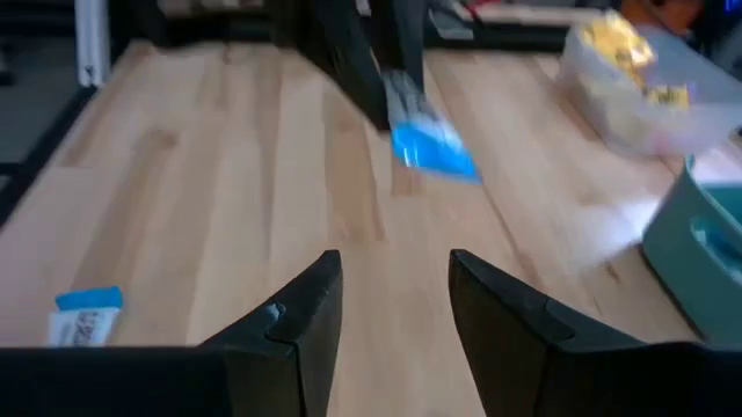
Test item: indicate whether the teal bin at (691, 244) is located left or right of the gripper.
Right
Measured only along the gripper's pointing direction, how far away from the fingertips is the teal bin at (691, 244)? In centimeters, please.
Around 13.0 cm
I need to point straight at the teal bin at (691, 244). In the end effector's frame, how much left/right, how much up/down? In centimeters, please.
20.4 cm right / 5.5 cm down
